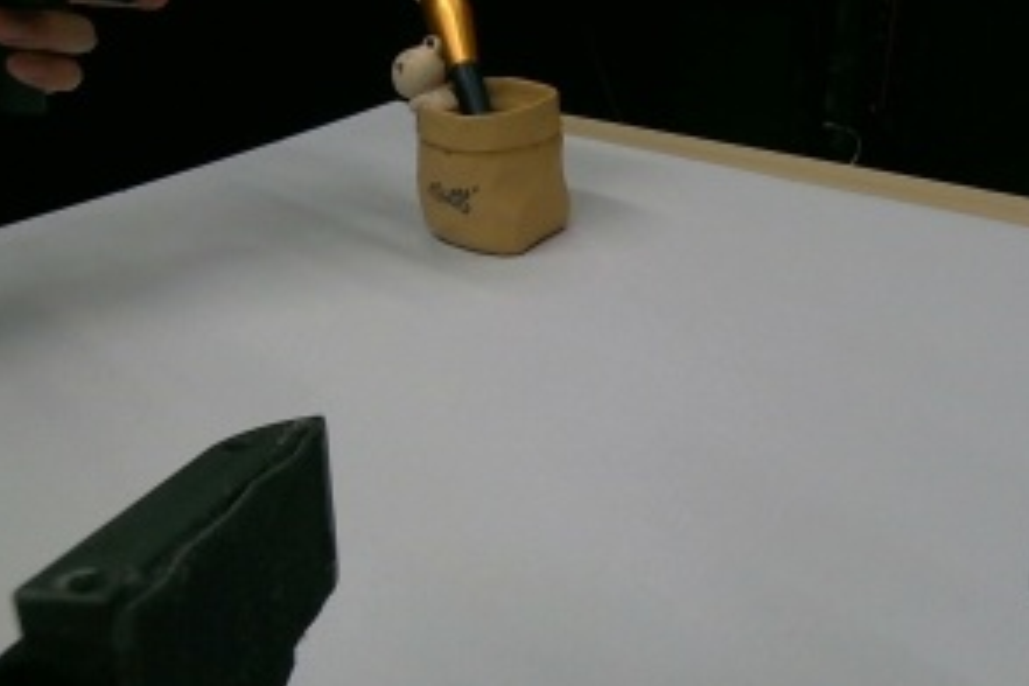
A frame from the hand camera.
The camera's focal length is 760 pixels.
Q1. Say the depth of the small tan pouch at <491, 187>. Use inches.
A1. approximately 15.5 inches

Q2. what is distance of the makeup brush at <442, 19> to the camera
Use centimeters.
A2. approximately 39.1 centimeters

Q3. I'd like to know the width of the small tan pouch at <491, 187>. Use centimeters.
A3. approximately 7.6 centimeters

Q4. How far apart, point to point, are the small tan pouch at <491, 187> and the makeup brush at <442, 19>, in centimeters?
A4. approximately 9.0 centimeters

